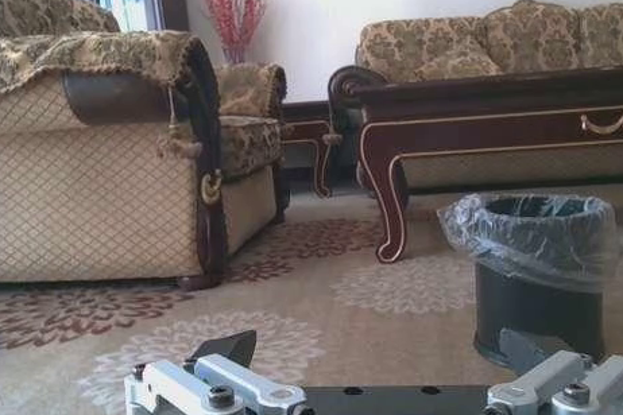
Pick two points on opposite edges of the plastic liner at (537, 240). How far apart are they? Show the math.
True span: about 27.5 cm
Endpoints: (446, 235), (617, 246)
Span in pixels = sqrt((617 - 446)^2 + (246 - 235)^2) = 171 px
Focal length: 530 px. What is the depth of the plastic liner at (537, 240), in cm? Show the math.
Distance from the camera = focal length * true span / span in pixels = 530 * 27.5 / 171 = 85.2 cm
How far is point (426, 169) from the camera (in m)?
2.592
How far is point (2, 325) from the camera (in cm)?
127.6
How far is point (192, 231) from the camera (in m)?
1.378
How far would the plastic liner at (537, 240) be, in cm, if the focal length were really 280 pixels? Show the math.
Distance from the camera = focal length * true span / span in pixels = 280 * 27.5 / 171 = 45.0 cm
